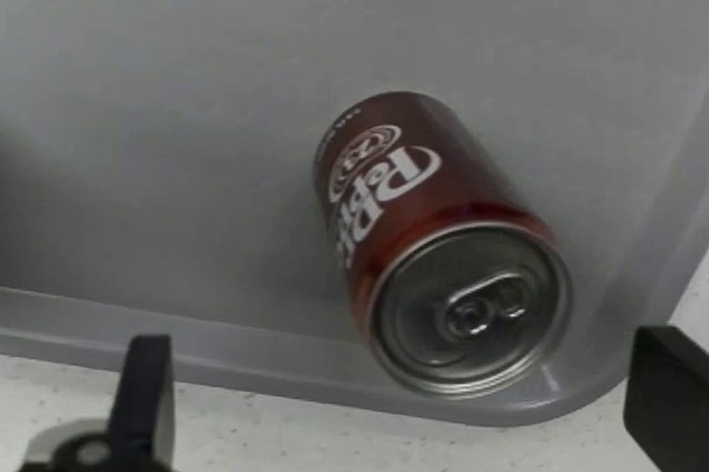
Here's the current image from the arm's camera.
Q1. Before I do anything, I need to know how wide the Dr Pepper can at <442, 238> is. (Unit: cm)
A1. The Dr Pepper can at <442, 238>: about 5.0 cm.

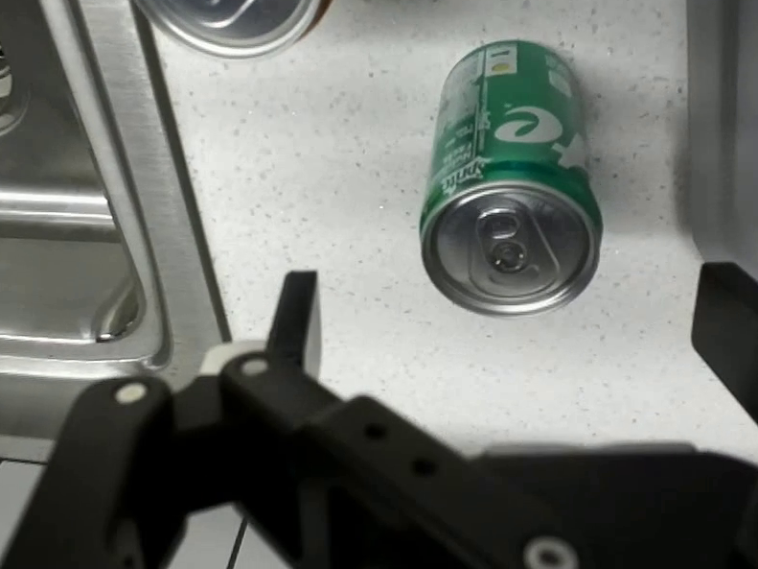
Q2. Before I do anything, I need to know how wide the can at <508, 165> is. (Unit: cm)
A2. The can at <508, 165>: about 4.9 cm.

